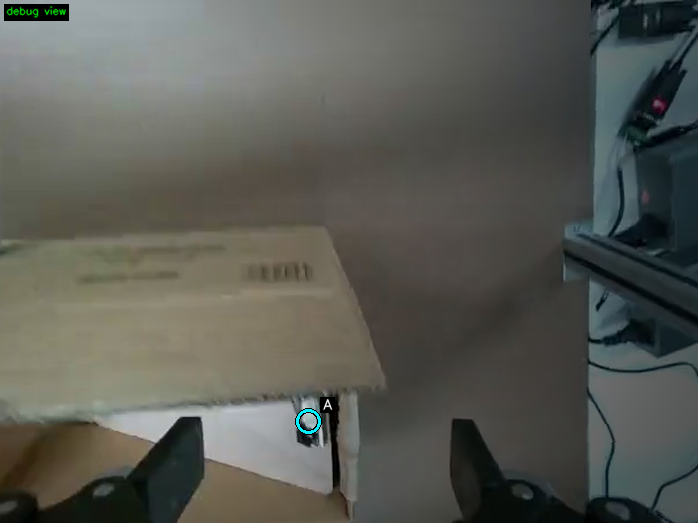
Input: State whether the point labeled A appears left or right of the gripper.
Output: left
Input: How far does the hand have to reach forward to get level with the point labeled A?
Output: roughly 24.6cm
